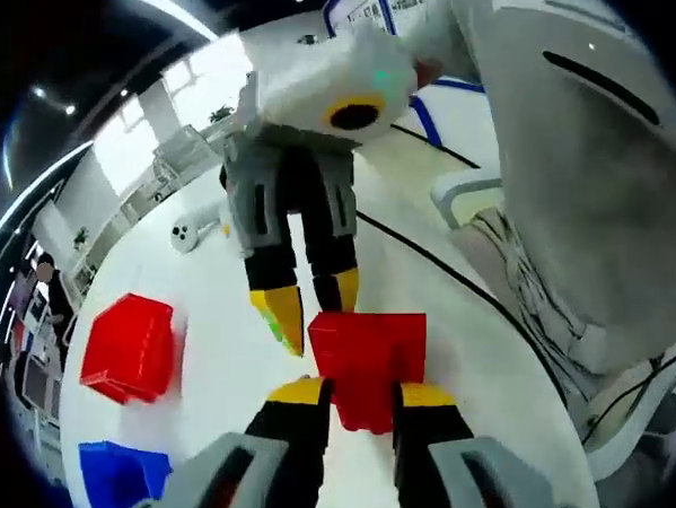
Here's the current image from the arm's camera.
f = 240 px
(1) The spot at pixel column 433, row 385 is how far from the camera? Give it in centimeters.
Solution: 13.7
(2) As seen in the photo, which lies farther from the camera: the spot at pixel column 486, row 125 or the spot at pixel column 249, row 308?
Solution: spot at pixel column 486, row 125
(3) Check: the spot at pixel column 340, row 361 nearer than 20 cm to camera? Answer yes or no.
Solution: Yes
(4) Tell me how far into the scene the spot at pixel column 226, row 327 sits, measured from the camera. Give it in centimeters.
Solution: 22.6
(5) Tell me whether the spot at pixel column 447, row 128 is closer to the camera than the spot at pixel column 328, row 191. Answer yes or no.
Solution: No
